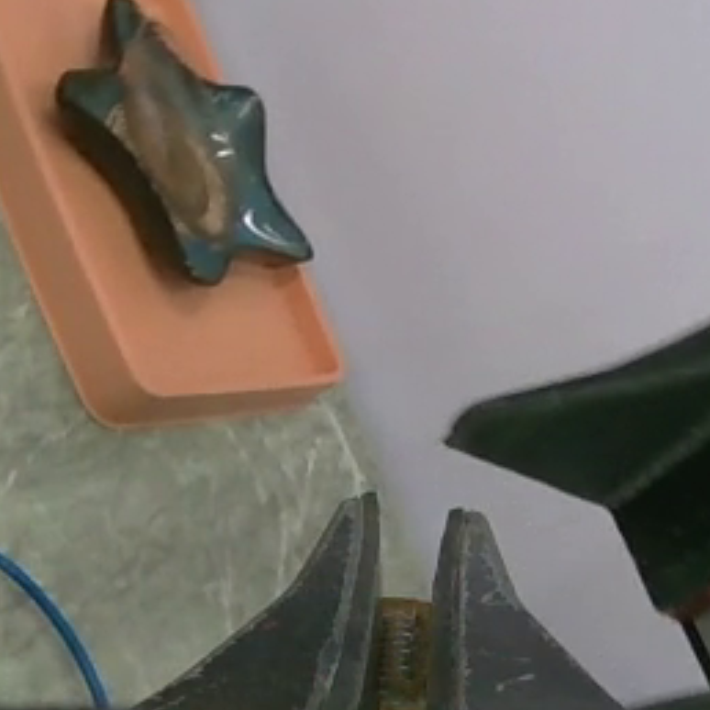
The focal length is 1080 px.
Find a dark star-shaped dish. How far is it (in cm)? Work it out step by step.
Location: (174, 138)
Edges: (102, 29), (261, 251)
Apparent size = √((261 - 102)² + (251 - 29)²) = 273 px
Real size ≈ 17.3 cm
Depth = focal length · real size / apparent size = 1080 · 17.3 / 273 = 68.4 cm
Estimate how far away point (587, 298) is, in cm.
82.3
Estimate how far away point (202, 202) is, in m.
0.696
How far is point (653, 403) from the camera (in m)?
0.289
